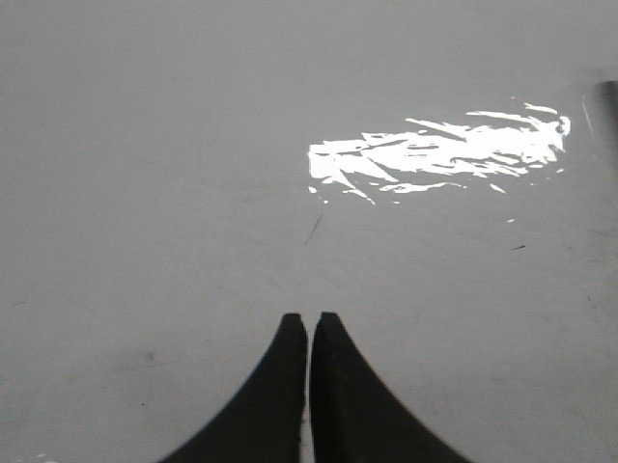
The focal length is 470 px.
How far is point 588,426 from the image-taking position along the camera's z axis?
0.592 ft

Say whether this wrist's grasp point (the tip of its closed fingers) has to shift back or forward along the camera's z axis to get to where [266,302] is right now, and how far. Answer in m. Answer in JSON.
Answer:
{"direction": "forward", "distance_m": 0.087}

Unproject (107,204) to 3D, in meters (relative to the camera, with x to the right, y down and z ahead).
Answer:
(-0.092, -0.004, 0.219)

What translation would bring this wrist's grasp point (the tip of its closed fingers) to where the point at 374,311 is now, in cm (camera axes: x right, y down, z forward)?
(2.8, 0.9, 8.5)

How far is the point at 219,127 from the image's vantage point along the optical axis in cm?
23.5

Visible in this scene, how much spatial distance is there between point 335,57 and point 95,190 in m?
0.138

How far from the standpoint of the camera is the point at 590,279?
0.208 metres

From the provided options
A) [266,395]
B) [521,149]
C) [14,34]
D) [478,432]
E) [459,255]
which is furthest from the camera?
[14,34]

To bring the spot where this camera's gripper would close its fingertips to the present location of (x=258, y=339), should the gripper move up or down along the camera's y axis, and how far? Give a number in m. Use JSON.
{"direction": "down", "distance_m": 0.019}

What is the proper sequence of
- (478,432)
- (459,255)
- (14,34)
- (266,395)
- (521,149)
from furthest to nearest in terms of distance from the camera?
(14,34), (521,149), (459,255), (478,432), (266,395)

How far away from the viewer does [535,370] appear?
19.0 centimetres

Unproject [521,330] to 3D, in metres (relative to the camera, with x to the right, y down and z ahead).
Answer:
(0.087, 0.049, 0.197)

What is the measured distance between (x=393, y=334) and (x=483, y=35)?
170mm

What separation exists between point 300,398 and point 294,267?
0.429ft

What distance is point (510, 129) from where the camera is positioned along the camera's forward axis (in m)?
0.238

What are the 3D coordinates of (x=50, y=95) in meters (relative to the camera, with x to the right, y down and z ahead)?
(-0.129, -0.058, 0.240)

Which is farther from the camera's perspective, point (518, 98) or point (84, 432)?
point (518, 98)

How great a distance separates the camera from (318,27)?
26.1cm

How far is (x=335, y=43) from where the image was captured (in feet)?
0.843

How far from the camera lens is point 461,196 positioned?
22.3 centimetres

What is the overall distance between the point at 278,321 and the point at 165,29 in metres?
0.168

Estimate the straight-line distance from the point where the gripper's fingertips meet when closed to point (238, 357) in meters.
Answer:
0.087

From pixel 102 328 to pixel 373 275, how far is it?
115 millimetres

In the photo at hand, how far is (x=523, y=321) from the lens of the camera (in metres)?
0.199

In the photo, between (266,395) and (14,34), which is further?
(14,34)

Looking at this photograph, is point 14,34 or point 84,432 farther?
point 14,34

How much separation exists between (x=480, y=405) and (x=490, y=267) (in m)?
0.057
